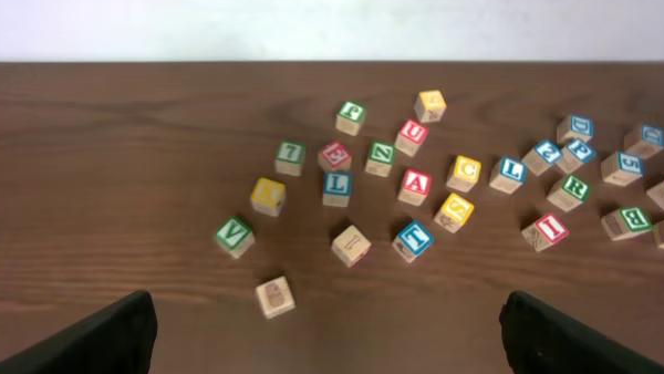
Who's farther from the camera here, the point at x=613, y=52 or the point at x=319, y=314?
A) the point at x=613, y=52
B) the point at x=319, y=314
A) the point at x=613, y=52

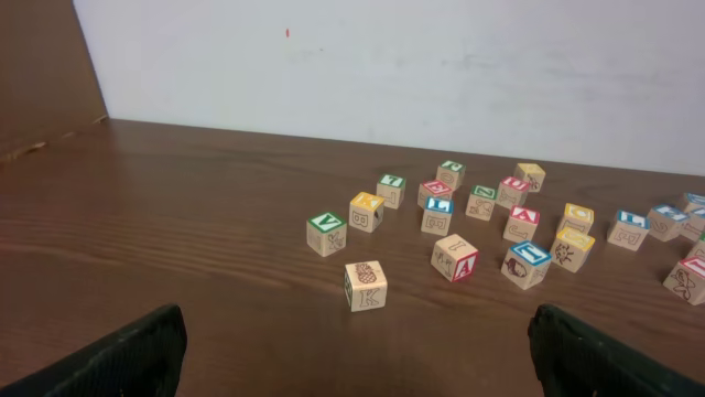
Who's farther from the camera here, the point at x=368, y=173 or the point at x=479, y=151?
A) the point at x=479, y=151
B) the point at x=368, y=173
A) the point at x=479, y=151

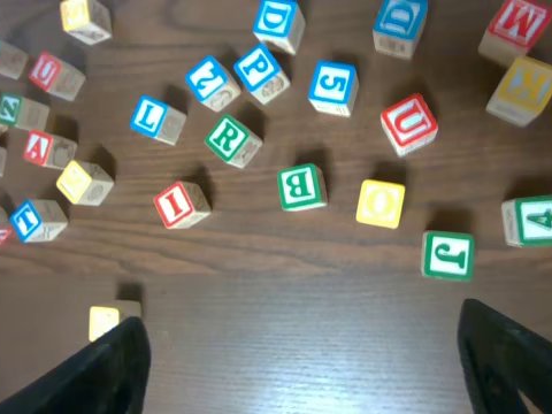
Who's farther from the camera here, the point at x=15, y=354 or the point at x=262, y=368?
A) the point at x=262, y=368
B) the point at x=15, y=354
B) the point at x=15, y=354

